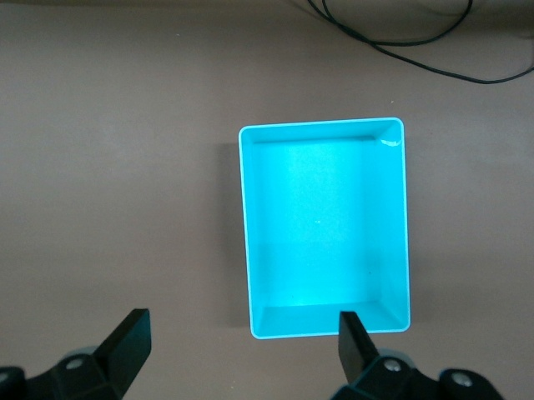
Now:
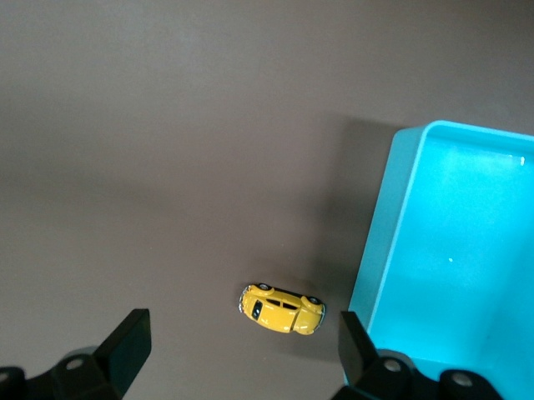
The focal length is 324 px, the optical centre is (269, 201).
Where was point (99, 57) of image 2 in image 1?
[57, 156]
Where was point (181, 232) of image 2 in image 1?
[131, 255]
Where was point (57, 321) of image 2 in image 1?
[57, 349]
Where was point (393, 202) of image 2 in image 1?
[244, 188]
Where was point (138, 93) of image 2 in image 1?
[84, 171]
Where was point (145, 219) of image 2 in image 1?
[105, 252]
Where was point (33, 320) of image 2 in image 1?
[40, 354]
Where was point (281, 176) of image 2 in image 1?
[186, 197]
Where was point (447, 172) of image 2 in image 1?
[291, 165]
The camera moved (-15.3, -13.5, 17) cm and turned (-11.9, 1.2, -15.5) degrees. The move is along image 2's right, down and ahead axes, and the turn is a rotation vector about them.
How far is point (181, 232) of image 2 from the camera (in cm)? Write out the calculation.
Match in image 1: (131, 255)
Lens distortion: small
With the camera's turn undone = (131, 255) rotated by (11.9, -1.2, 15.5) degrees = (123, 148)
Parallax in y = 148 − 232 = -84 px
Pixels from centre = 148 − 201 = -53 px
Depth = (focal length × move down − pixels from centre × move ahead) / parallax = (324 × (-13.5) − (-53) × 17) / (-84) = (-4374 − (-901)) / (-84) = -3473 / (-84) = 41.3 cm
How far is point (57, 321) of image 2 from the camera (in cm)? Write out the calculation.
Match in image 1: (57, 349)
Lens distortion: small
With the camera's turn undone = (57, 349) rotated by (11.9, -1.2, 15.5) degrees = (36, 217)
Parallax in y = 217 − 321 = -104 px
Pixels from centre = 217 − 201 = 16 px
Depth = (focal length × move down − pixels from centre × move ahead) / parallax = (324 × (-13.5) − 16 × 17) / (-104) = (-4374 − 272) / (-104) = -4646 / (-104) = 44.7 cm
